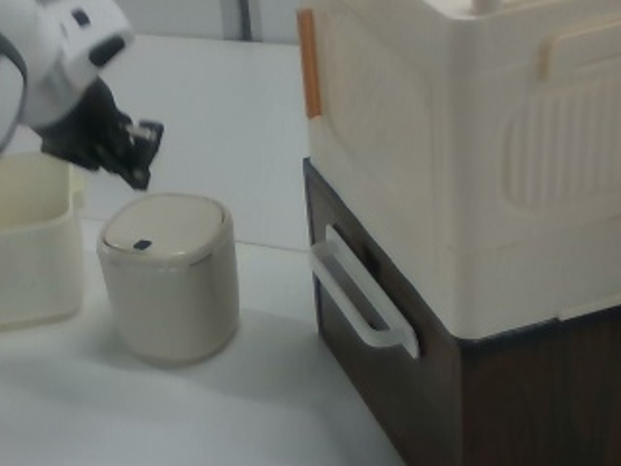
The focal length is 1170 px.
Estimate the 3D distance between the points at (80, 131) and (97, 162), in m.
0.085
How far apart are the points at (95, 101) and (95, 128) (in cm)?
2.4
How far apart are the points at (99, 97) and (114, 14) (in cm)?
7.6
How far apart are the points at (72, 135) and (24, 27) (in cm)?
13.0
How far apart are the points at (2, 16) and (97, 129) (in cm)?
16.3
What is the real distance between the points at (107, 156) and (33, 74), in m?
0.158
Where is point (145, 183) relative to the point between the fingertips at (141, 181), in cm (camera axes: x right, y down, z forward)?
0.4, 0.3, -1.3
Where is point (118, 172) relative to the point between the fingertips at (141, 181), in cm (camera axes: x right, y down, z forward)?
-2.0, -0.6, -3.0
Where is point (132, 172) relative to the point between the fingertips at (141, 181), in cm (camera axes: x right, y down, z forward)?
-0.7, -0.4, -4.5
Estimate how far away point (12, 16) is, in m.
0.867
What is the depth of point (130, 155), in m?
1.086
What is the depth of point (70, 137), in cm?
99.3
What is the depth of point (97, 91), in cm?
98.7
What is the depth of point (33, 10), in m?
0.891
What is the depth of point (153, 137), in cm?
103.1
